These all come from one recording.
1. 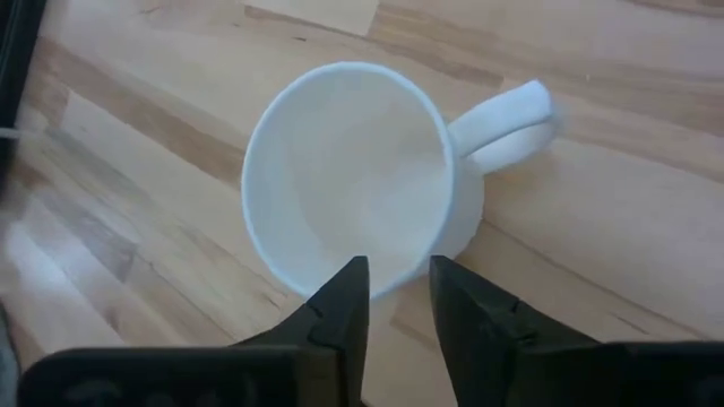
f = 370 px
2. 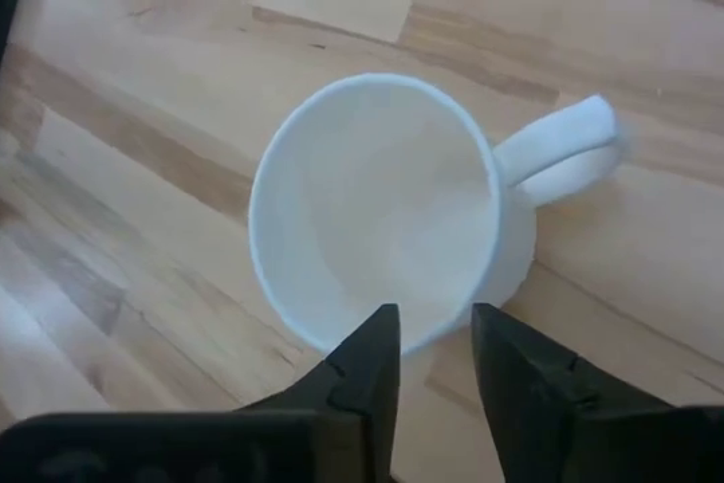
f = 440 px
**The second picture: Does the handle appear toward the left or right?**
right

